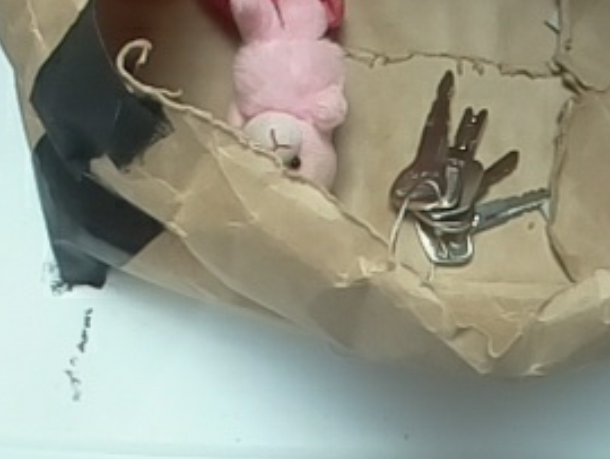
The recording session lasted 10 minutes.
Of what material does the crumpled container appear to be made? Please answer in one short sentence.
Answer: The container appears to be made of brown paper.
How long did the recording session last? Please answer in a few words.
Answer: 10 minutes
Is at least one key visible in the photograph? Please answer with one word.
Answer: Yes
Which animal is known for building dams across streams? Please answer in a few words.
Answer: The beaver
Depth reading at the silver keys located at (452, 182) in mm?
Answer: The depth is 289 millimeters.
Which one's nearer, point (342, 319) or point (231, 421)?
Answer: Point (342, 319), I think.
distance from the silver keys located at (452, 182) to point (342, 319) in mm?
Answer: They're about 128 millimeters apart.
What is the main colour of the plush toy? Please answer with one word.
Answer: Pink
